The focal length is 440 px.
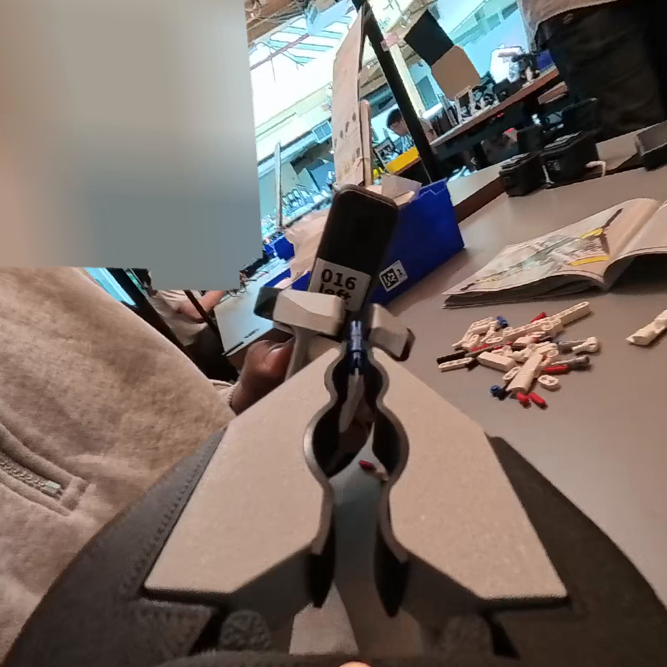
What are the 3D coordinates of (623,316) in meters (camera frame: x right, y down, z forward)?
(0.207, -0.010, 0.304)

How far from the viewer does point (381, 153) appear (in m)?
4.528

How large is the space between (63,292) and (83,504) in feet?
0.412

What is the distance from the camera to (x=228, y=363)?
2.101 m

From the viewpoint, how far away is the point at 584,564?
62 millimetres

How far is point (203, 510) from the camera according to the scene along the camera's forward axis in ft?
0.245

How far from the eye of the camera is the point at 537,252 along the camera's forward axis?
0.464 m

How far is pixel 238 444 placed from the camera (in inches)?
3.57

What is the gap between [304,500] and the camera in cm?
7.6

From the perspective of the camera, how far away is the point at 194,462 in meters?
0.086

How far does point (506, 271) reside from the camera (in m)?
0.473

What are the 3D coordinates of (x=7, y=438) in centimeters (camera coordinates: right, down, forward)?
(-12.1, 4.1, 16.8)

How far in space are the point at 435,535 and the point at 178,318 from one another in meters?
2.111

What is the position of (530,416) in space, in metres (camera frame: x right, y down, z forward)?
(0.124, 0.054, 0.265)
